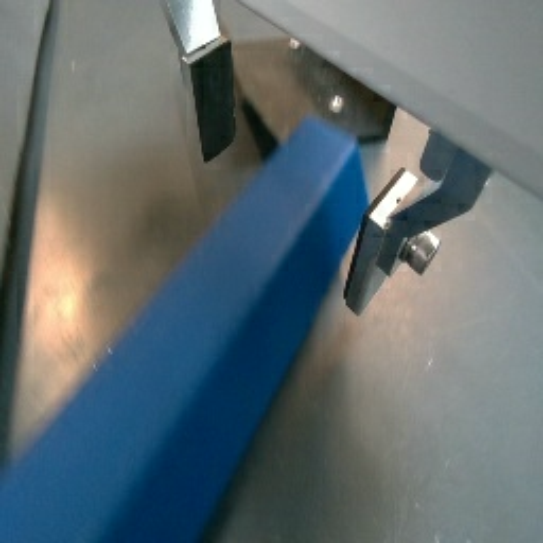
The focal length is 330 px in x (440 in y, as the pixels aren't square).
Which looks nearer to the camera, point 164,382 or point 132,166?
point 164,382

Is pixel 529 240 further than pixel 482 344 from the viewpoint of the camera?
Yes

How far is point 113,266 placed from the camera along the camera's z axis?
0.532ft

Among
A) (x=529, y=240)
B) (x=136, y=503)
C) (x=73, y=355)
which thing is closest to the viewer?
(x=136, y=503)

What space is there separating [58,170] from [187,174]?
0.08 m

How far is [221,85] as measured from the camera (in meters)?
0.15

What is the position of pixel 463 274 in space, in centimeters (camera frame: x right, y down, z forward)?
(10.3, 0.1, 17.0)

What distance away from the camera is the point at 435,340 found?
0.15 metres

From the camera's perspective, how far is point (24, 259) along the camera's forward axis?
6.35 inches

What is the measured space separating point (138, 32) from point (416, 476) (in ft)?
1.06

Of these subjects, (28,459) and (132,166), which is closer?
(28,459)

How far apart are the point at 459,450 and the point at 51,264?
19.0 centimetres

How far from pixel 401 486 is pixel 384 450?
0.01 meters

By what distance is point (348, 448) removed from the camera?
0.12 metres

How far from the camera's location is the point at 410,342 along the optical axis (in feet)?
0.49

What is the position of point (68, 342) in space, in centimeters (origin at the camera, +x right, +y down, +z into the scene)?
(-8.4, 2.3, 14.1)

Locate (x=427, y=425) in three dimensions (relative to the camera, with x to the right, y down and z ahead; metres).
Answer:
(0.064, 0.046, 0.130)

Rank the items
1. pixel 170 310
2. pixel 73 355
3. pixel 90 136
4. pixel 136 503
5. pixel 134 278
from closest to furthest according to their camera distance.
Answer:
1. pixel 136 503
2. pixel 170 310
3. pixel 73 355
4. pixel 134 278
5. pixel 90 136

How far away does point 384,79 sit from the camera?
0.07 metres

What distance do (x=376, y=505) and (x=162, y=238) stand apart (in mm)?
132

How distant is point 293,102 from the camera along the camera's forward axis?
0.762 feet

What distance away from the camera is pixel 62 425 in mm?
80
